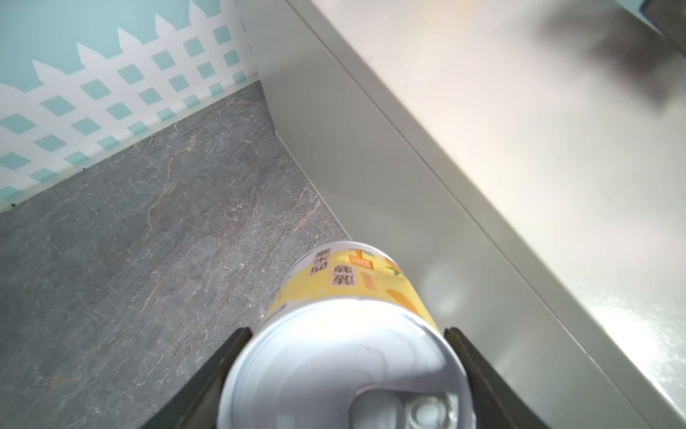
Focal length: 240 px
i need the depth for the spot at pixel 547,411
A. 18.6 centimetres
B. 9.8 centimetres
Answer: A.
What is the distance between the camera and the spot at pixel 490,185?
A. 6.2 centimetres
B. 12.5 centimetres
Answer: B.
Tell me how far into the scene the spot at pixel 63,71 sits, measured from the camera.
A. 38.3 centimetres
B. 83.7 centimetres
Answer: A.
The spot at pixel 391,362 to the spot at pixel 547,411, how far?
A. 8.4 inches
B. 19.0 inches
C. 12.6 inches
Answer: A.
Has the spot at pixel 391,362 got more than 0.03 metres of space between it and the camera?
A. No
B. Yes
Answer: B.
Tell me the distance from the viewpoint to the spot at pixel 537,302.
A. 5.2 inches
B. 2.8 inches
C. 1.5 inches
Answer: A.
